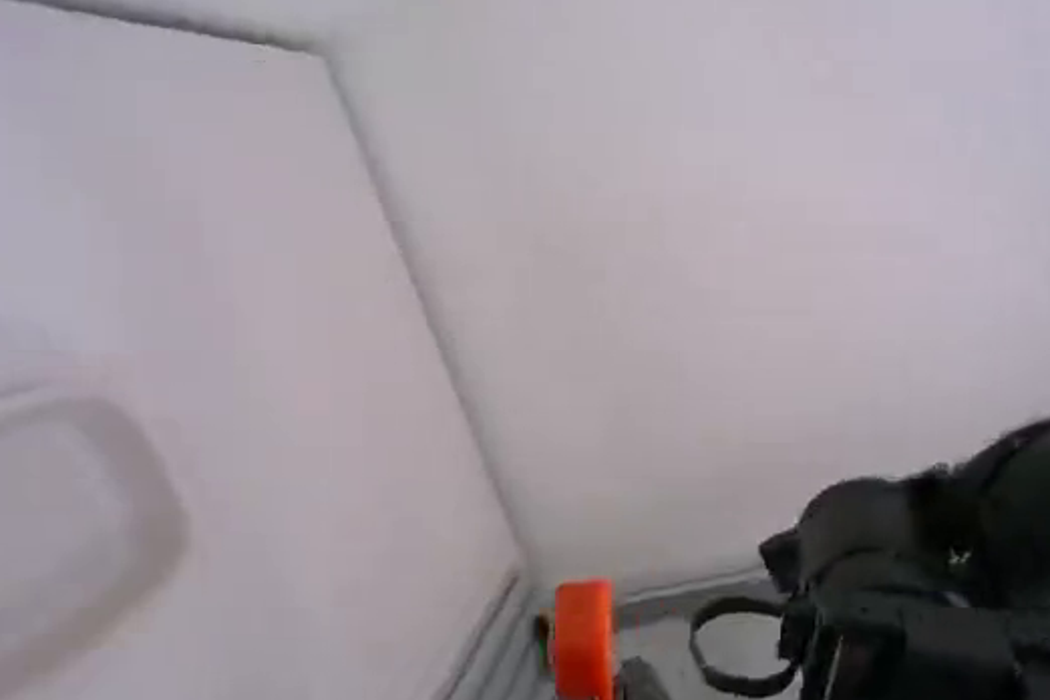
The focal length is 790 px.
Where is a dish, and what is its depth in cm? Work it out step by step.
Location: (47, 536)
Edges: (65, 387), (65, 664)
Span in the image = 664 - 387 = 277 px
True span: about 16.1 cm
Depth = focal length * true span / span in the image = 790 * 16.1 / 277 = 45.9 cm
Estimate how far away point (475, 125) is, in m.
0.91
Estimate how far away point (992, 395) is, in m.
0.89
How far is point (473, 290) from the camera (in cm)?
97.8
